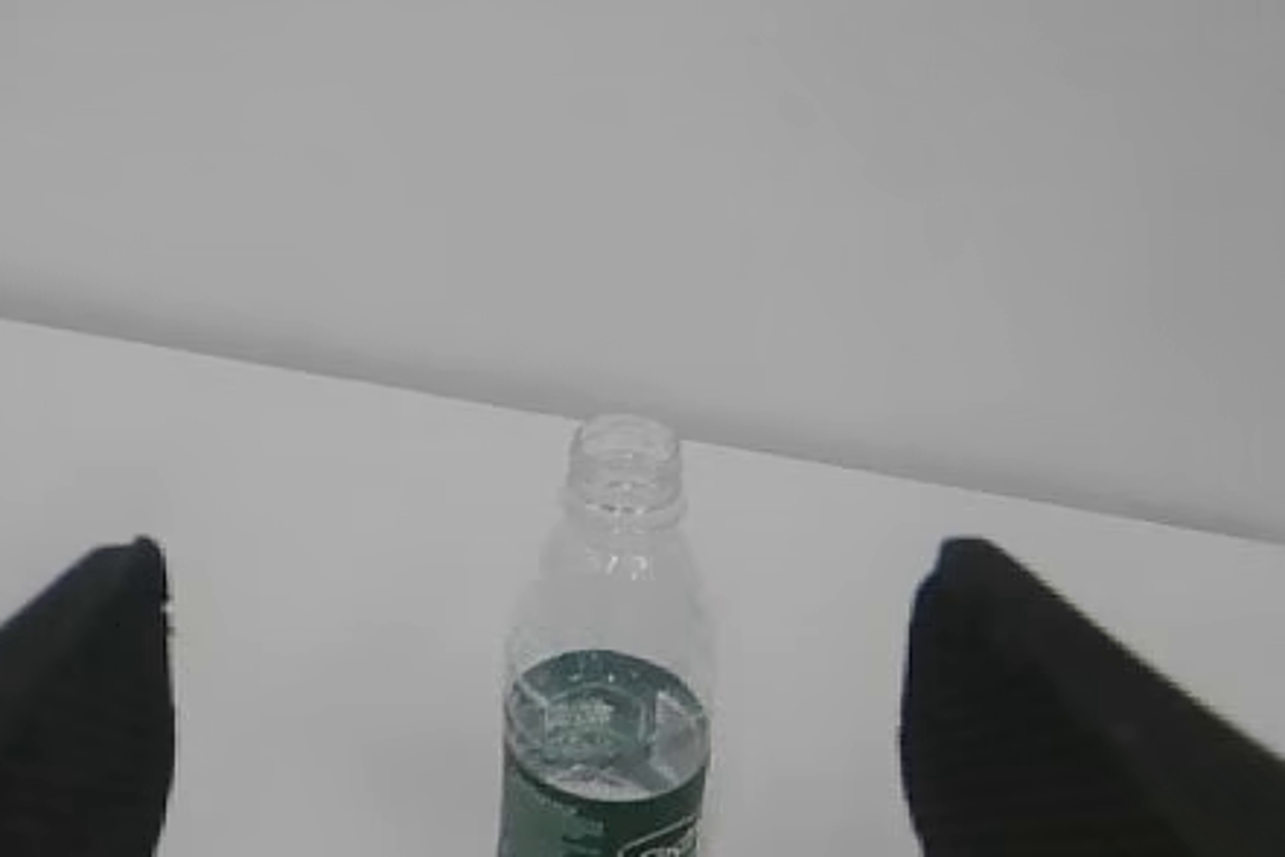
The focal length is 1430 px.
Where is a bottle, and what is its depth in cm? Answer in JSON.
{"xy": [613, 636], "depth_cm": 37.5}
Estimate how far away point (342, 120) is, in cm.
68.6
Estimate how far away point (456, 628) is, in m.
0.561
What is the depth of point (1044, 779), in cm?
9.2
